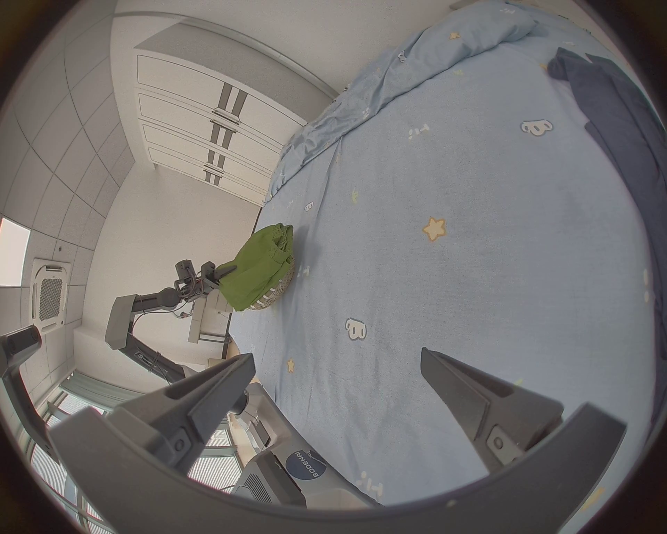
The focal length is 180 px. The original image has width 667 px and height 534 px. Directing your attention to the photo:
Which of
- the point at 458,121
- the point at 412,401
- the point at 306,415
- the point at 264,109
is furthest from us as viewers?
the point at 264,109

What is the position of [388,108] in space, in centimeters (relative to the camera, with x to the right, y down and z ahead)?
(16.3, -46.3, 40.5)

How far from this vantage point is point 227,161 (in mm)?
1514

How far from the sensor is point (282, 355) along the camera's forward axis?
449 mm

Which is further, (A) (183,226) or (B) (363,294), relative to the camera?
(A) (183,226)

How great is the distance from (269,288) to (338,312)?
0.729 ft

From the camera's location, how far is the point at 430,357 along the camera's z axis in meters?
0.08

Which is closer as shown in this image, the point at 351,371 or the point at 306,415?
the point at 351,371

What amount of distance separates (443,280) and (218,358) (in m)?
3.89

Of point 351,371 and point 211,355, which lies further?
point 211,355

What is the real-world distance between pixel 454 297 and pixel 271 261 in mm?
400

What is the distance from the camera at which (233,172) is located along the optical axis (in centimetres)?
169.3

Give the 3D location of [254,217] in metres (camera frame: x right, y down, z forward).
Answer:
(-1.208, -0.779, 2.589)

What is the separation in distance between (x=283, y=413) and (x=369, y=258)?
0.43 m

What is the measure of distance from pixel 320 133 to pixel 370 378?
84.1 cm

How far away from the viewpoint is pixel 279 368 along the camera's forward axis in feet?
1.45

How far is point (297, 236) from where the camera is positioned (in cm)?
58.3

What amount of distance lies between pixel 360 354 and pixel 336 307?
0.10 metres

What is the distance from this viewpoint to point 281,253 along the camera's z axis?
0.45 meters

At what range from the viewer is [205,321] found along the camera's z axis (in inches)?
109.37

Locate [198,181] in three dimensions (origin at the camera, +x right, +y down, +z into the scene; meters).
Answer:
(-1.884, -1.210, 2.013)

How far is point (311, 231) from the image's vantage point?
1.682ft

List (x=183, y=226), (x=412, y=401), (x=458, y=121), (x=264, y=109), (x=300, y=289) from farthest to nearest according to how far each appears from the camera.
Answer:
(x=183, y=226) → (x=264, y=109) → (x=300, y=289) → (x=458, y=121) → (x=412, y=401)
